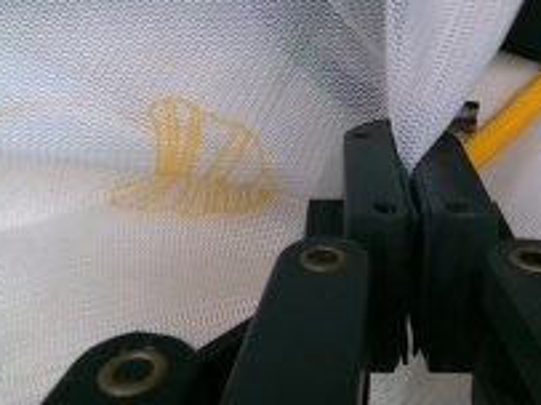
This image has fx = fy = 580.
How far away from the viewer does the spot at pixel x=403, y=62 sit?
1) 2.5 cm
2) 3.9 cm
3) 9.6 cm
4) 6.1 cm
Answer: 3
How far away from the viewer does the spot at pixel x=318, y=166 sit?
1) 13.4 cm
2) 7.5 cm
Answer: 1
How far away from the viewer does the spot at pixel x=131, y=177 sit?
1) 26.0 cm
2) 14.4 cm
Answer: 2
